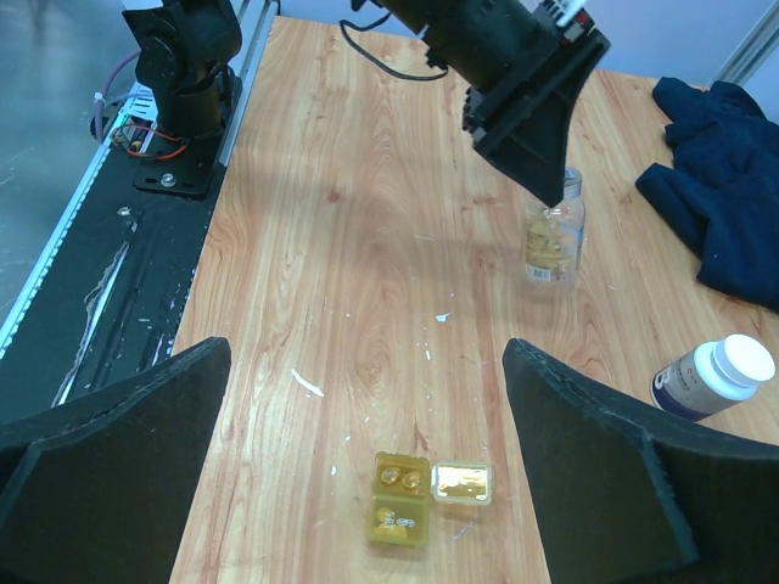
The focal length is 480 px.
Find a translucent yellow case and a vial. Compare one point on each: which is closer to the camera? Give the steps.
Translucent yellow case: pixel (398, 517), depth ≈ 31.2 cm
Vial: pixel (718, 376), depth ≈ 36.1 cm
Comparison: 31.2 < 36.1
Answer: translucent yellow case
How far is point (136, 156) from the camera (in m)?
0.47
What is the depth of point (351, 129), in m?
0.56
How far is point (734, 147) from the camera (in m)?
0.60
